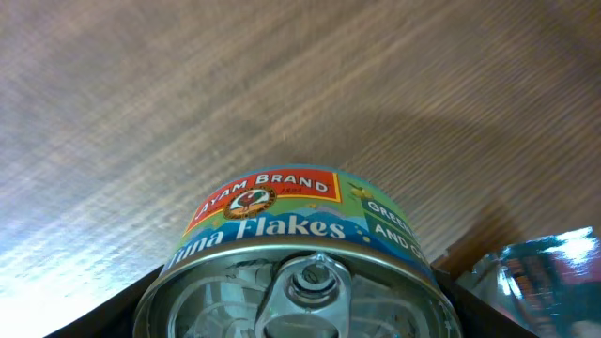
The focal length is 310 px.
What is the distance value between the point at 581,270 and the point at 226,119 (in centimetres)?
15.4

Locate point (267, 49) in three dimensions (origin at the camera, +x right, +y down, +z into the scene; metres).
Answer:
(-0.013, -0.050, 0.127)

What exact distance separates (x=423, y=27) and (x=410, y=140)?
0.048 meters

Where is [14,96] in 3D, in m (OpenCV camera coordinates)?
(-0.118, -0.030, 0.125)

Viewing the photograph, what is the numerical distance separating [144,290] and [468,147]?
125 millimetres

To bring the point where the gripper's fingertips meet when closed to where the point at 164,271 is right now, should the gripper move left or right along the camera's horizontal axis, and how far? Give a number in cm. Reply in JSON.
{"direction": "left", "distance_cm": 2.9}

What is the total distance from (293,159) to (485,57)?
91 mm

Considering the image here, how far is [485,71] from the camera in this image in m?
0.127

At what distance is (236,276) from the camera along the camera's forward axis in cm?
6.7

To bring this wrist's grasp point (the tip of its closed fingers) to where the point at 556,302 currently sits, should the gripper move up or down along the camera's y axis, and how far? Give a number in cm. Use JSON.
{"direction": "down", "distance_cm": 1.8}

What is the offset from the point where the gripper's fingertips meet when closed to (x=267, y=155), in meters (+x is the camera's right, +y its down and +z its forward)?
(-0.012, -0.040, 0.029)

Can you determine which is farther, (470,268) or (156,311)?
(470,268)

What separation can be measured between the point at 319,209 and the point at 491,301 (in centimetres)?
9.7

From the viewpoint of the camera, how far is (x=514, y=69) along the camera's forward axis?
0.415ft

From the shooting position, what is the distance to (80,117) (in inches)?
4.92

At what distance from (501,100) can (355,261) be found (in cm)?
10.7

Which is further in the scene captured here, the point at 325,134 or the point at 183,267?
the point at 325,134

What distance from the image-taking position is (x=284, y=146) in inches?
4.90

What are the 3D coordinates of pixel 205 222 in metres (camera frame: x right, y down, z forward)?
(-0.022, 0.013, 0.074)

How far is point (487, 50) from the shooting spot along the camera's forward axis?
12.7cm

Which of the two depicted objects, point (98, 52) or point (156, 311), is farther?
point (98, 52)

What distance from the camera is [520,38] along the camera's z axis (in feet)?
0.418

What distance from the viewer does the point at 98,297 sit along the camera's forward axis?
121mm

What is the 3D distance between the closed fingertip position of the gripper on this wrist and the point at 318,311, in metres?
0.026

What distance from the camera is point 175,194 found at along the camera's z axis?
0.123 meters
